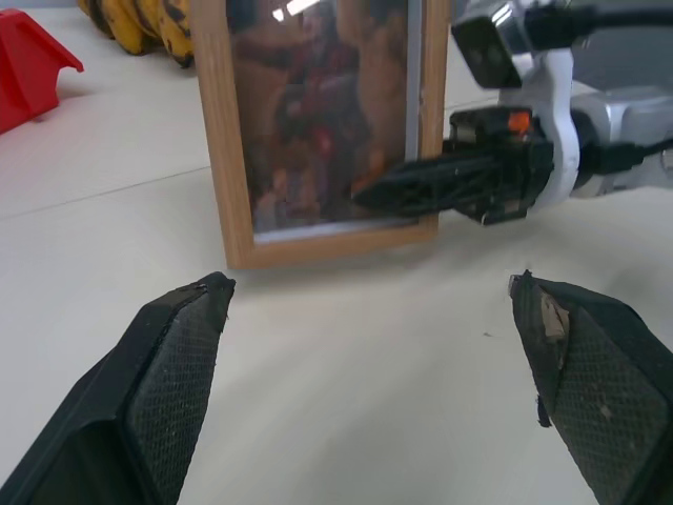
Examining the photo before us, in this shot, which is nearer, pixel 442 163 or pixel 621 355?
pixel 621 355

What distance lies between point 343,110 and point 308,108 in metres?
0.018

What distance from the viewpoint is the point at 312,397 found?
0.195 m

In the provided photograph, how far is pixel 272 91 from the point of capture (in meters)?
0.198

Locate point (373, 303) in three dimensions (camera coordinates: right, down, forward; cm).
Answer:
(2.2, 2.9, 24.6)

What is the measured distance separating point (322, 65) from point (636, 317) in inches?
6.89

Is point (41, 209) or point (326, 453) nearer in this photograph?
point (326, 453)

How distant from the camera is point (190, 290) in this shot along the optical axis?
0.287 feet

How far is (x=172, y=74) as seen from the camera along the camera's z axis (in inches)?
18.06

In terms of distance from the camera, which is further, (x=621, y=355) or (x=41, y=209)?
(x=41, y=209)

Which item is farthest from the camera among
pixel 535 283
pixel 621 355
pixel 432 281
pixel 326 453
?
pixel 432 281

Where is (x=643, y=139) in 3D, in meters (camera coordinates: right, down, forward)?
(0.166, -0.062, 0.222)

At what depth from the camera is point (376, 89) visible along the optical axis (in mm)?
209

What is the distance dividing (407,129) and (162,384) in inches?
7.34

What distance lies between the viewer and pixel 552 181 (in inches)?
8.60

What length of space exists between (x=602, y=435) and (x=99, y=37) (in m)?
0.629

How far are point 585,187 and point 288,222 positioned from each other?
0.169 metres

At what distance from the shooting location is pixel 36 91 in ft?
1.138

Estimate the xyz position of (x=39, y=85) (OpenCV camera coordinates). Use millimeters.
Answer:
(-253, -144, 348)

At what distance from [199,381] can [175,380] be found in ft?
0.040

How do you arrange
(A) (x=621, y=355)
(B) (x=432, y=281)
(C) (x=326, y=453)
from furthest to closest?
(B) (x=432, y=281)
(C) (x=326, y=453)
(A) (x=621, y=355)

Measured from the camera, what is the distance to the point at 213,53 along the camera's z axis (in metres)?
0.181

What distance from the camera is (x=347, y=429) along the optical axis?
0.184 m
